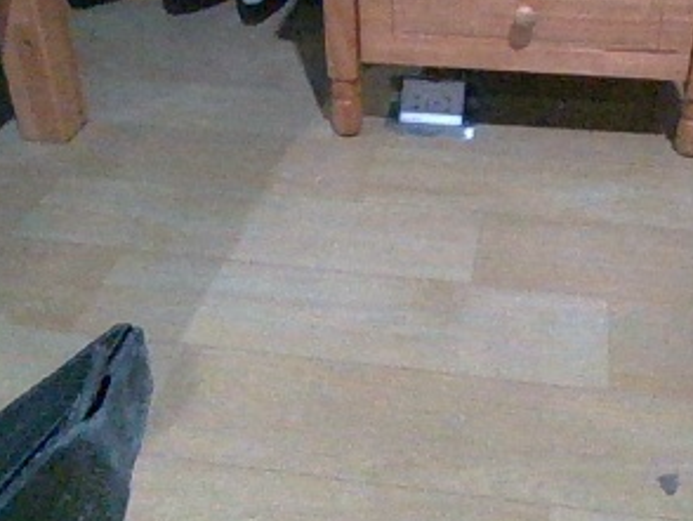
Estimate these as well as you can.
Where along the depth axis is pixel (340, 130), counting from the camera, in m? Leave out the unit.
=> 1.127
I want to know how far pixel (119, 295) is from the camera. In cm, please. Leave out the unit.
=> 93.1
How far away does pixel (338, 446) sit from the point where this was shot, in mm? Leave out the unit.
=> 763
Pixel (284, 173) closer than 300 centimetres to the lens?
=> yes
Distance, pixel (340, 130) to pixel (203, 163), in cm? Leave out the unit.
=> 16.5
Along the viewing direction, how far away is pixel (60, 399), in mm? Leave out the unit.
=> 89
